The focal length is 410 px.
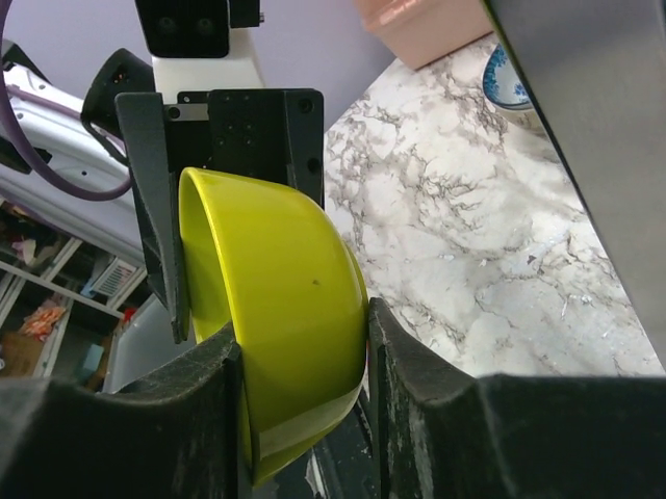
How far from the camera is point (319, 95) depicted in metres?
0.22

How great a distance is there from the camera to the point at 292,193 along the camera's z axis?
5.40 inches

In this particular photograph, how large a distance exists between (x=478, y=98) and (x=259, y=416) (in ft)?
1.76

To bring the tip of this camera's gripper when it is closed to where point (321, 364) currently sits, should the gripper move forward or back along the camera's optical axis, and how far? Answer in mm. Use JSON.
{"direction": "back", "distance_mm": 36}

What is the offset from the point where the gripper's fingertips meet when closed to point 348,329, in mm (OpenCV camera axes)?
(9, 3, -31)

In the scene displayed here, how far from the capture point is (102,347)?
8.546ft

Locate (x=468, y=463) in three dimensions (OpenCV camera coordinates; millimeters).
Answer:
(14, 22, 41)

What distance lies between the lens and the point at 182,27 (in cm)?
19.9

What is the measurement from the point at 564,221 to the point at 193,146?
0.32m

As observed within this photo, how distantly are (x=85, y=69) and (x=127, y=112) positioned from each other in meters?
0.59

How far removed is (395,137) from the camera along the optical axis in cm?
62.0

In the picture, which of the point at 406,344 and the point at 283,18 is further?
the point at 283,18

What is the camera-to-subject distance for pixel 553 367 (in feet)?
1.03

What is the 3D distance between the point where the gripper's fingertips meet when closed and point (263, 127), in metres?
0.12

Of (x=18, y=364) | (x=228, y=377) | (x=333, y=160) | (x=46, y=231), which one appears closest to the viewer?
(x=228, y=377)

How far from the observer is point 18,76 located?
37.1cm

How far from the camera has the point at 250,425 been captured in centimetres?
10.0

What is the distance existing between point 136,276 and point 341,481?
2.37m

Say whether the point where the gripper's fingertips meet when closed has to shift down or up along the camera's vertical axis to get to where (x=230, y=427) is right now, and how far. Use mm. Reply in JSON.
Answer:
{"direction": "down", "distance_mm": 17}

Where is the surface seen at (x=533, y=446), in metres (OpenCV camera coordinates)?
(0.015, 0.015, 0.031)

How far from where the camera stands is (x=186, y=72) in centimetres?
21.5

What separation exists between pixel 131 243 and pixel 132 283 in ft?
6.07

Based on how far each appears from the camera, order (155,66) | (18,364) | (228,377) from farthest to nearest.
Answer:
(18,364), (155,66), (228,377)

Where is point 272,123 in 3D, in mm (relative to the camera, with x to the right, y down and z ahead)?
(-35, -70, 222)

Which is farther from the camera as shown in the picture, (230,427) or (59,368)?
(59,368)

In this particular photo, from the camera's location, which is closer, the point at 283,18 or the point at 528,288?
the point at 528,288

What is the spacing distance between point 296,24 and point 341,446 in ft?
2.18
